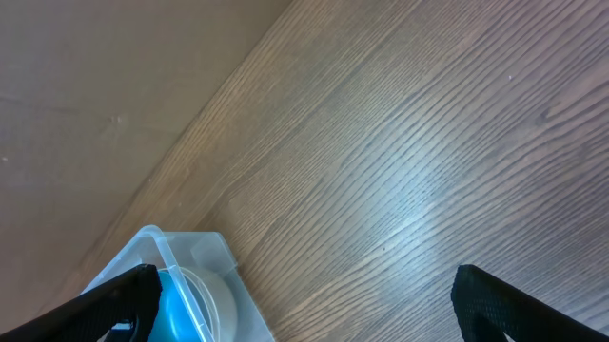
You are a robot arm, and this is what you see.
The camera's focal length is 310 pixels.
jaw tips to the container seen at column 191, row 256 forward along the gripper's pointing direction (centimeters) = 31.5
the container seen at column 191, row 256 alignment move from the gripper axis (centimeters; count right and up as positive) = [-17.7, -25.6]
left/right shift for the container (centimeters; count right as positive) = -17.7
